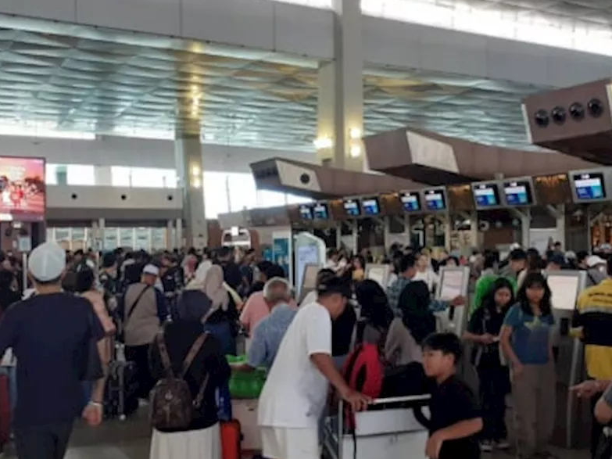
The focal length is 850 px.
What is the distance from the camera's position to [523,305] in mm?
6360

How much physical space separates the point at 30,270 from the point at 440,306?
5.34 metres

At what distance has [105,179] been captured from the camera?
127 feet

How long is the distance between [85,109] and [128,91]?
14.0 feet

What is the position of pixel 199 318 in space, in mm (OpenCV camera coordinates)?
(-644, 543, 5273)

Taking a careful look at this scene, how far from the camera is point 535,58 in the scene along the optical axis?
23.0m

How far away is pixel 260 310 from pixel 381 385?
2.94 metres

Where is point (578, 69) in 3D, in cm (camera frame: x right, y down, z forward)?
(777, -457, 2381)

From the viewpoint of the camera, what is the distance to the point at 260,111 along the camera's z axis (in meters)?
31.2

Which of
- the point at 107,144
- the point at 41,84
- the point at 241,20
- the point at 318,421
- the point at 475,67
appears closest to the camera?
the point at 318,421

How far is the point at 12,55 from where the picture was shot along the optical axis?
21.9 m

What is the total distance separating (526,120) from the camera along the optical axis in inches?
485

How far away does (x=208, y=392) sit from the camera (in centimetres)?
497

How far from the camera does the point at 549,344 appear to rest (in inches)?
257

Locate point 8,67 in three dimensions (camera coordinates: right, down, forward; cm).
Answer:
(-799, -436, 2355)

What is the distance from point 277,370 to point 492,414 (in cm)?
307

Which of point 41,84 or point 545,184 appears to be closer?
point 545,184

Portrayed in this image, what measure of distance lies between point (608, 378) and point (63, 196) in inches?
1191

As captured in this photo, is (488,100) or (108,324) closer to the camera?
(108,324)

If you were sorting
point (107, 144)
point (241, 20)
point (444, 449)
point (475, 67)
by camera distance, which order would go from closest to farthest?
point (444, 449) < point (241, 20) < point (475, 67) < point (107, 144)

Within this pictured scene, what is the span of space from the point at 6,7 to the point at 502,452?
12910 millimetres

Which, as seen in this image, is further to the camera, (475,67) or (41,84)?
(41,84)

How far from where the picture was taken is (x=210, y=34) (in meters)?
18.4
